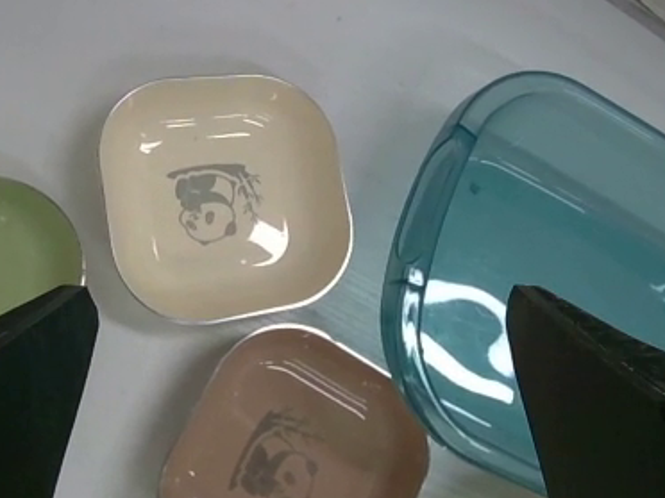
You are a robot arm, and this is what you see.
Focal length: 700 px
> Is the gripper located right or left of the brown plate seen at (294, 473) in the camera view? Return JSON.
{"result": "right"}
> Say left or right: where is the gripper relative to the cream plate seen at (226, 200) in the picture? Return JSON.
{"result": "right"}
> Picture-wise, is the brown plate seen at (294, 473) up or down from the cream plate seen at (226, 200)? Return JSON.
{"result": "down"}
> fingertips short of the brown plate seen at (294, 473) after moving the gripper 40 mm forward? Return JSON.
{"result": true}
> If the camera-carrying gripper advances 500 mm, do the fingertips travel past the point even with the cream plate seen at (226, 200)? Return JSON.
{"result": true}
